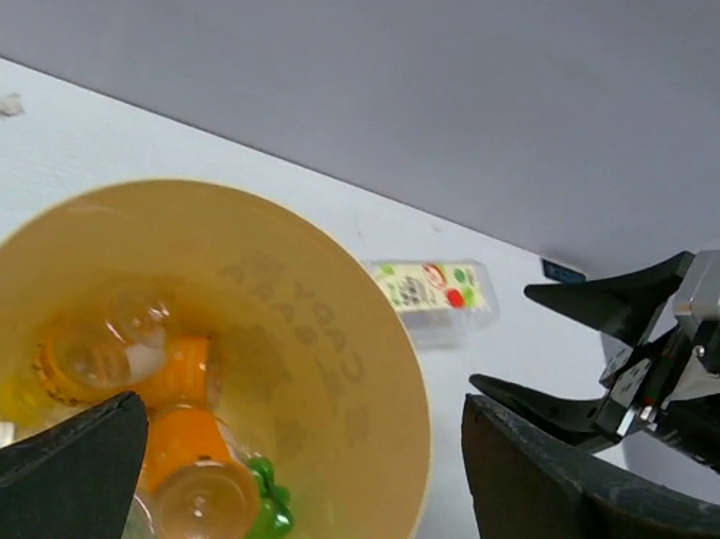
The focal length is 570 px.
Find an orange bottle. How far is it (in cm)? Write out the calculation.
Position in the image: (206, 492)
Edges: (153, 493), (246, 468)
Size in the image = √((246 - 153)² + (493 - 468)²) = 96 px
Physical size ≈ 5.1 cm
Depth = focal length × physical size / size in the image = 570 × 5.1 / 96 = 30.3 cm
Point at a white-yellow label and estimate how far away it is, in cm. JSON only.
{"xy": [414, 286], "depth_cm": 58.2}
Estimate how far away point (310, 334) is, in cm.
38.3
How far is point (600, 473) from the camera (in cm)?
9.2
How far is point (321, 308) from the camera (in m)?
0.36
